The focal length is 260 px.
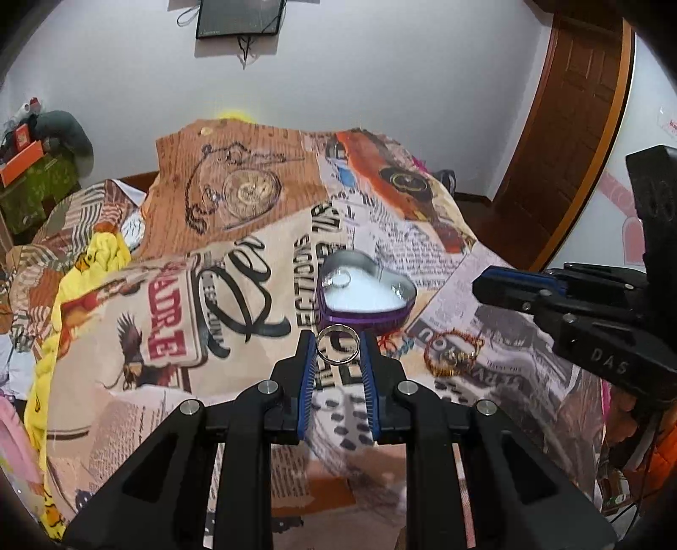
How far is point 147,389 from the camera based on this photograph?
0.15m

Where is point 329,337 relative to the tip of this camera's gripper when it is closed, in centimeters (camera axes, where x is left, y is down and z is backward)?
(0.9, 2.4, -9.8)

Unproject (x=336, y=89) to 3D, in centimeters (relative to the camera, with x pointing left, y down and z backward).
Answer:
(1.4, -98.3, -114.0)

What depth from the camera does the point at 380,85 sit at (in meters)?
1.17

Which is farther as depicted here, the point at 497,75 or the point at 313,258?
the point at 497,75

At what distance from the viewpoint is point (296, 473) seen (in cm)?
12.8

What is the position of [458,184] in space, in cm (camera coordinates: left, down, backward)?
(-95.9, -71.3, -185.6)

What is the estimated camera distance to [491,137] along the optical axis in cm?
157.1

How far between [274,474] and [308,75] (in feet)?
4.82

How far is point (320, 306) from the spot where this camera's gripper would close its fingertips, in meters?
0.09

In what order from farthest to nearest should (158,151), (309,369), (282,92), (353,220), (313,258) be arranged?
(282,92), (158,151), (353,220), (313,258), (309,369)

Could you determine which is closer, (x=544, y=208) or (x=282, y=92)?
(x=282, y=92)

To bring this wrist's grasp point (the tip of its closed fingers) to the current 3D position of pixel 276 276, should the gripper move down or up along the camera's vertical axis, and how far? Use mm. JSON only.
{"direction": "up", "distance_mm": 31}

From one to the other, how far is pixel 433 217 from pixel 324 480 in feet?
2.01

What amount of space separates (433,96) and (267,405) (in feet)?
5.79

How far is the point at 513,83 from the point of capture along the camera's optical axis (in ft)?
4.00

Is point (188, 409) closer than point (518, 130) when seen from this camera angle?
Yes

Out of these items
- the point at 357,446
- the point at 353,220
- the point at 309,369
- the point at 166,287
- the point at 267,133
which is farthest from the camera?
the point at 267,133

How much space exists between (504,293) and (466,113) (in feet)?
6.12

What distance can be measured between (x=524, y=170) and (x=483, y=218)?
0.55 m

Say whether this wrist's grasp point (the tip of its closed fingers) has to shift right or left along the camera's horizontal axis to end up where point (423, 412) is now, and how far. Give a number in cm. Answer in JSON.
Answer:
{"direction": "right", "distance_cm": 2.5}

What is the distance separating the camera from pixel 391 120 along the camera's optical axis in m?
1.35

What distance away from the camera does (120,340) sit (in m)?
0.18

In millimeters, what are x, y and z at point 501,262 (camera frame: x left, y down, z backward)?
(-270, -17, -371)

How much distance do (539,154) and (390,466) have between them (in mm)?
2174

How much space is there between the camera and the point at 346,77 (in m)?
1.10

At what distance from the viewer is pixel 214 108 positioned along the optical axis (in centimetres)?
101.9
